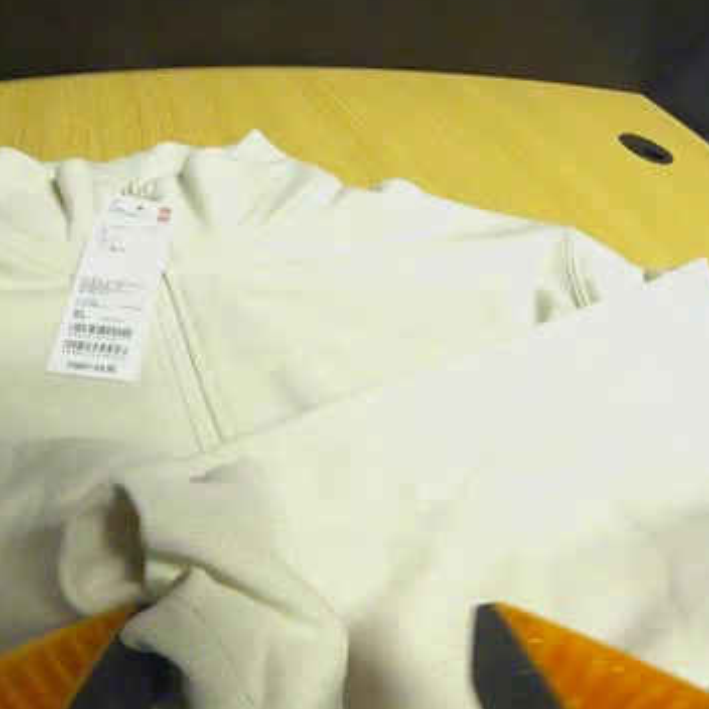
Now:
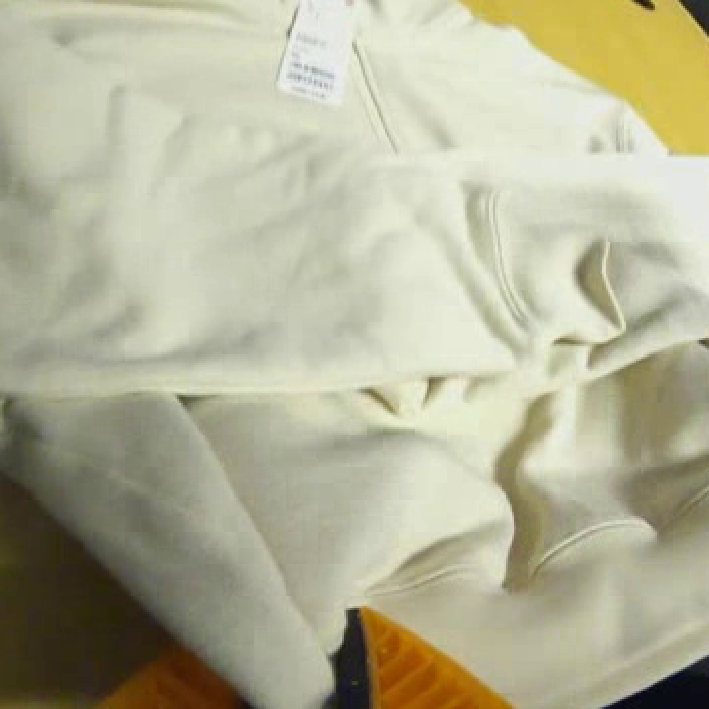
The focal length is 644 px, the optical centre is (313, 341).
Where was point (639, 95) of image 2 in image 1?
[602, 229]
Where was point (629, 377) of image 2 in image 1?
out of view
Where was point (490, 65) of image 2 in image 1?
[373, 252]
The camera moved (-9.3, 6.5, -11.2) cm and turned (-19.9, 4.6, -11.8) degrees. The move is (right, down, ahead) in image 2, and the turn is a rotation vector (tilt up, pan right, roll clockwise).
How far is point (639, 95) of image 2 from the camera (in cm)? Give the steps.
Same point in image 1: (602, 229)
Lens distortion: too large to triangulate
Depth ≈ 44.4 cm
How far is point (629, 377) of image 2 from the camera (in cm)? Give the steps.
Same point in image 1: out of view, so can't triangulate
Depth ≈ 27.0 cm
